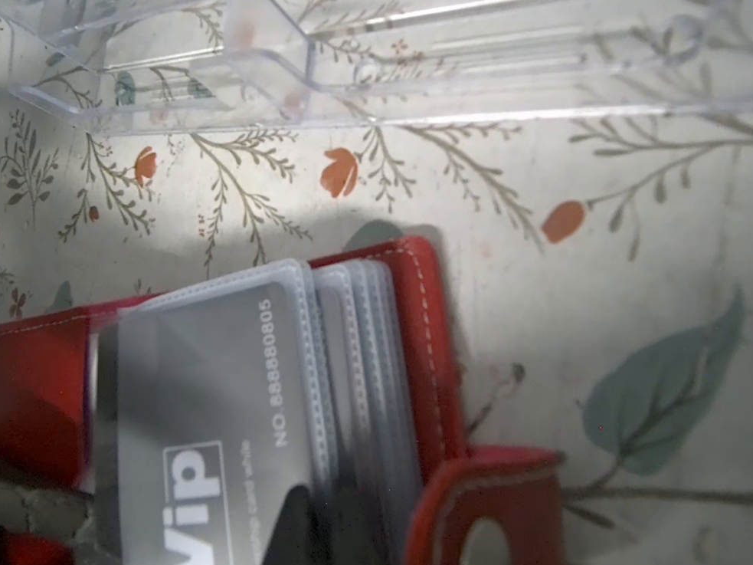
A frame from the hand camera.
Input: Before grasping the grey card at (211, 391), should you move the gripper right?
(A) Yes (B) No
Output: B
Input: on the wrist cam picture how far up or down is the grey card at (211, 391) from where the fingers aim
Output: 1.7 cm up
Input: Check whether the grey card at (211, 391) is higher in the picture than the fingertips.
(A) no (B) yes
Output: B
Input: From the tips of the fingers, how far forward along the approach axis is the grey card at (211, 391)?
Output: 1.3 cm
